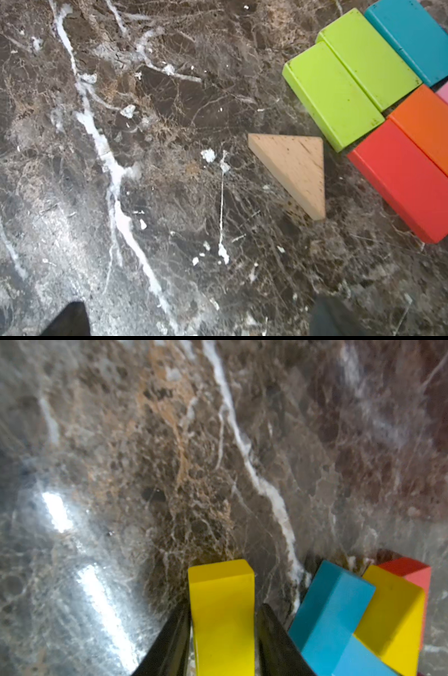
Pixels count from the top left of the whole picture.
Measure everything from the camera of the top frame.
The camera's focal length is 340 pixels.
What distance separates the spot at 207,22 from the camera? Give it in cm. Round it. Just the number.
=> 24
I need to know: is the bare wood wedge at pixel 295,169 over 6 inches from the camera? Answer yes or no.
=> yes
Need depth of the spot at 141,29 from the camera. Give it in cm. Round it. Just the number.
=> 24
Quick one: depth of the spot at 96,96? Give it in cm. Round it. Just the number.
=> 23
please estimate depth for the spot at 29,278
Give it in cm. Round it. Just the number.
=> 22
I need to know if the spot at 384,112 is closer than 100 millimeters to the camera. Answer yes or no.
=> no
